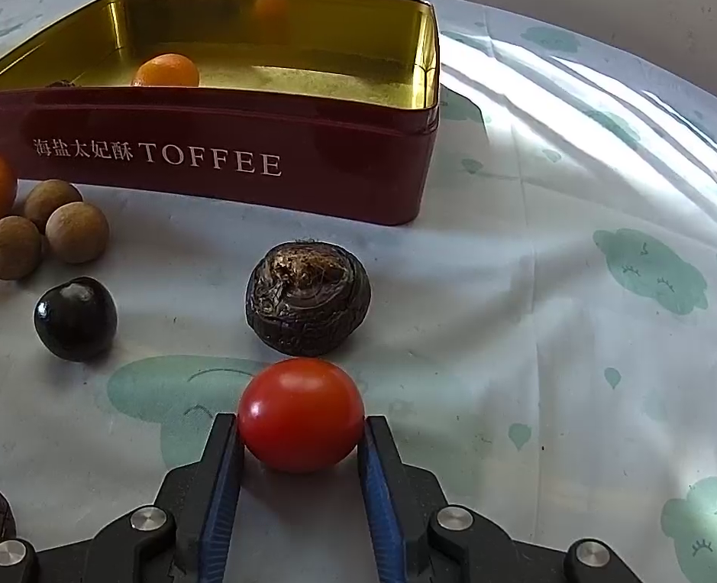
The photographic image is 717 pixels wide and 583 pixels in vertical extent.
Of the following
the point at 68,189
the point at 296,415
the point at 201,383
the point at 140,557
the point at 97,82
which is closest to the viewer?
the point at 140,557

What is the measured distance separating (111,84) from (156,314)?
0.673 ft

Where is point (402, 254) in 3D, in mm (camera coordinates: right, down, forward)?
(17, -14, 177)

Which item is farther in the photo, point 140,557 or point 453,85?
point 453,85

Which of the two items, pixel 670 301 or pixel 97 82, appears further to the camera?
pixel 97 82

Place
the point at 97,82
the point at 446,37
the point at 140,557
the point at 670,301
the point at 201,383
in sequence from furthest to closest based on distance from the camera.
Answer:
the point at 446,37, the point at 97,82, the point at 670,301, the point at 201,383, the point at 140,557

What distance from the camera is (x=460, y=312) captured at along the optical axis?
0.533 ft

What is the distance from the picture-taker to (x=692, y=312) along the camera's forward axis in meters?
0.18

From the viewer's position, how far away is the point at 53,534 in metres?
0.10

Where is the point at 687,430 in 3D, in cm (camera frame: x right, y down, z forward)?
(12.6, 5.0, 14.0)

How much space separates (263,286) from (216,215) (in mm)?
61

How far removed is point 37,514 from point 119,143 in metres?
0.14

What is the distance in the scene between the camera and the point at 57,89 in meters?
0.15

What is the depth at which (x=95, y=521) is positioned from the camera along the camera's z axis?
0.10 meters

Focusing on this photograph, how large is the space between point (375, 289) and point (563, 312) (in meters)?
0.07

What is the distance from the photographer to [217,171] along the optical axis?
0.575ft

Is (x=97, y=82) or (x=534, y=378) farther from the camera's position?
(x=97, y=82)

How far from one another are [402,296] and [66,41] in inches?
10.81

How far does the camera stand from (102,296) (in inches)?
5.09

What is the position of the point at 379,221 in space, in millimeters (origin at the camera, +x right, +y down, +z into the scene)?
(8, -27, 185)

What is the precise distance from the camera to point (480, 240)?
188mm

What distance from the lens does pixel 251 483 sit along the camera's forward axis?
0.12m

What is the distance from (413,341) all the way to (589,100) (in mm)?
283
